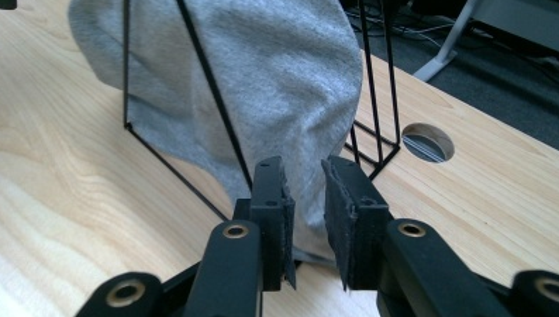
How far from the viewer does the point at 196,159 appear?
0.829 ft

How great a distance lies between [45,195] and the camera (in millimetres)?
227

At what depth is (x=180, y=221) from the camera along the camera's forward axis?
0.728 ft

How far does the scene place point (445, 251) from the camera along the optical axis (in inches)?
2.48

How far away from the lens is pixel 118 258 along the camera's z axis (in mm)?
202

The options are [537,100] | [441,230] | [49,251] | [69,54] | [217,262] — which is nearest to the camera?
[217,262]

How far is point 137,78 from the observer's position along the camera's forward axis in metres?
0.228

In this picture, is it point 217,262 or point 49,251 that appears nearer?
point 217,262

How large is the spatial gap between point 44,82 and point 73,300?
0.225 metres

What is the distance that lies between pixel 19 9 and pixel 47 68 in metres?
0.134

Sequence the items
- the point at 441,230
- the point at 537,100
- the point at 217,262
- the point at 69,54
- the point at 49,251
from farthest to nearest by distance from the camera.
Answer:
the point at 537,100 → the point at 69,54 → the point at 441,230 → the point at 49,251 → the point at 217,262

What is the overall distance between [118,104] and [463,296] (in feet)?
1.006

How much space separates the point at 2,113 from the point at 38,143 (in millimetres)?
56

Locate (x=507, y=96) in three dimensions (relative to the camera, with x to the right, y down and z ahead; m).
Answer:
(1.052, -0.286, 1.408)

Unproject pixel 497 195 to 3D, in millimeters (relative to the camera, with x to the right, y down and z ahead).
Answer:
(188, 32, 262)

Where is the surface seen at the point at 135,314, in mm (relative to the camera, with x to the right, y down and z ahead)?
(-24, 26, 51)

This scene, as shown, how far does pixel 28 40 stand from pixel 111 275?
0.303 m

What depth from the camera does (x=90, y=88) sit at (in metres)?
0.298

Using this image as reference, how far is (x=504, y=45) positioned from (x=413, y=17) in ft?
1.665

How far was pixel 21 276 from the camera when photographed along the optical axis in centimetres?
19.1

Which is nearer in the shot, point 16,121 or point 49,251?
point 49,251

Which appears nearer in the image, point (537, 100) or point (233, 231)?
point (233, 231)

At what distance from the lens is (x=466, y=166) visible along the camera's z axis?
27.8 centimetres
